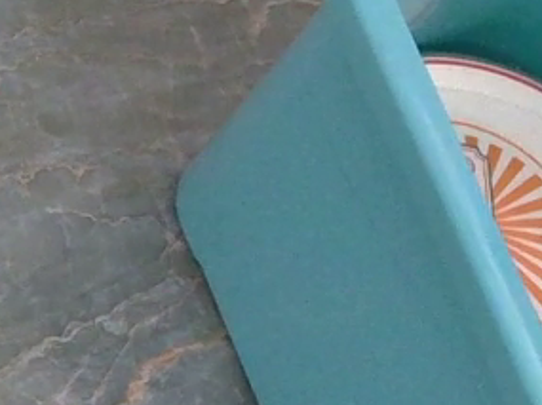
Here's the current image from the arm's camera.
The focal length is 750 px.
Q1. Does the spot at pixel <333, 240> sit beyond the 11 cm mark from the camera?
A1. Yes.

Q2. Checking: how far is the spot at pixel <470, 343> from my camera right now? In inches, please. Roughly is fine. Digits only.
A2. 8

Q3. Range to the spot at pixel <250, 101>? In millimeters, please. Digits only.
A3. 273

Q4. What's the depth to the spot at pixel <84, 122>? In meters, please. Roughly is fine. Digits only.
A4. 0.34

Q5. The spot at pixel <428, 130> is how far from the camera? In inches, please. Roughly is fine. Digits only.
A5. 7

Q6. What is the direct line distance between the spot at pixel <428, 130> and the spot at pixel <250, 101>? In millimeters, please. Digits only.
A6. 107

